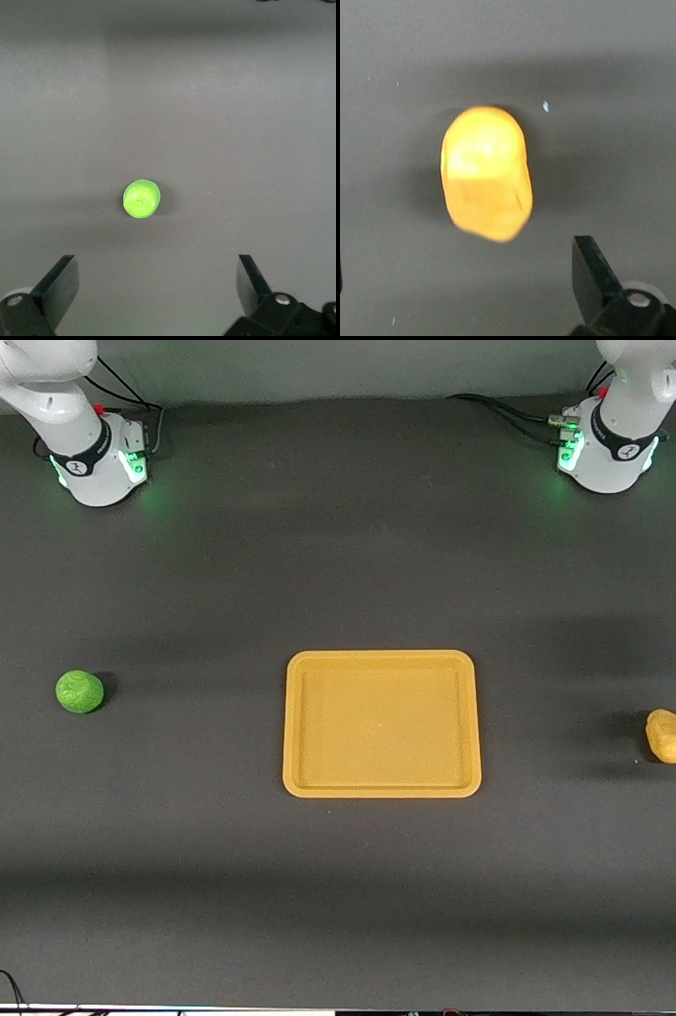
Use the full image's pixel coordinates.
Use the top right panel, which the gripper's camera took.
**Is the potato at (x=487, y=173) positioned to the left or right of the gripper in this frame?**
right

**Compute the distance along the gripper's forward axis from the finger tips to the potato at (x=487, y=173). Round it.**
about 3 inches

